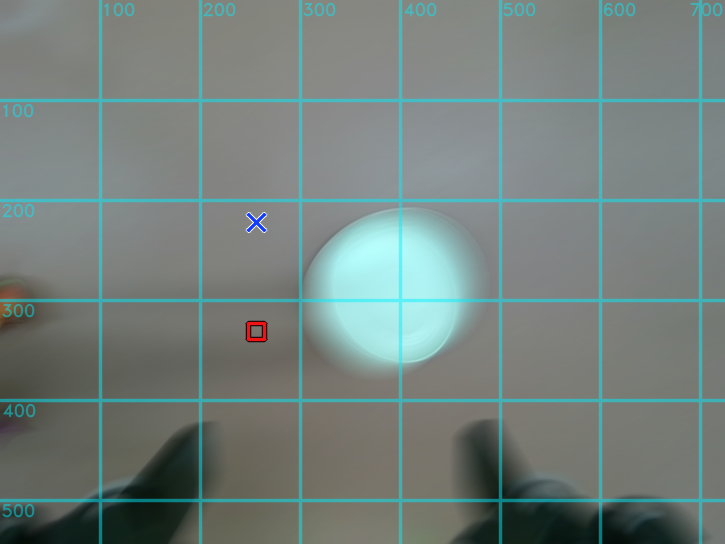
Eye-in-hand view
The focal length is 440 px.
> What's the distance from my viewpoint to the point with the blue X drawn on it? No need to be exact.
Its depth is about 25 inches.
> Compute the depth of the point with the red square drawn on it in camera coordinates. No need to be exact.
26 inches.
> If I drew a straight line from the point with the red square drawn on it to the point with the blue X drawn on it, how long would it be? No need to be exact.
That's roughly 6 inches.
